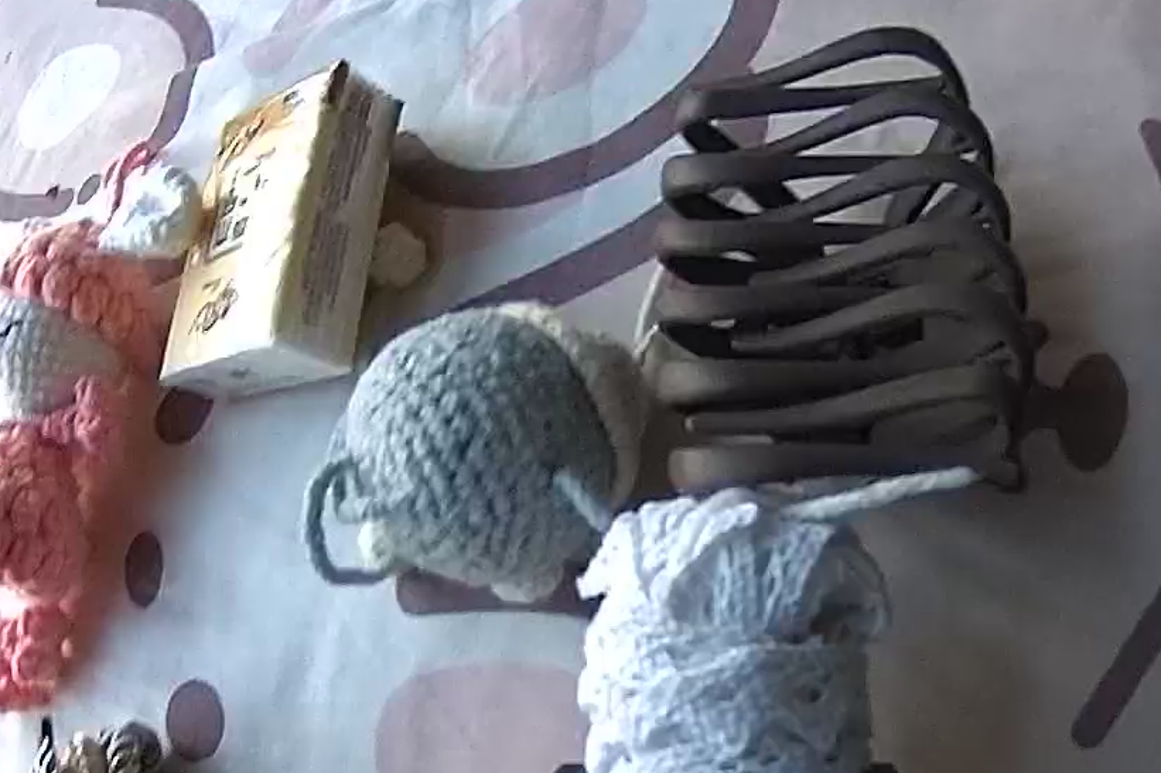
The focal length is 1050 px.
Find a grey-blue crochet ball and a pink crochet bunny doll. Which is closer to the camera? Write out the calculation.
Grey-blue crochet ball: at (464, 426), depth ~ 17.3 cm
Pink crochet bunny doll: at (78, 304), depth ~ 22.6 cm
Comparison: 17.3 < 22.6
Closer to the camera: grey-blue crochet ball
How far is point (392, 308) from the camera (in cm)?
24.2
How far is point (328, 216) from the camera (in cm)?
22.0
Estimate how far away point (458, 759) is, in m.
0.22
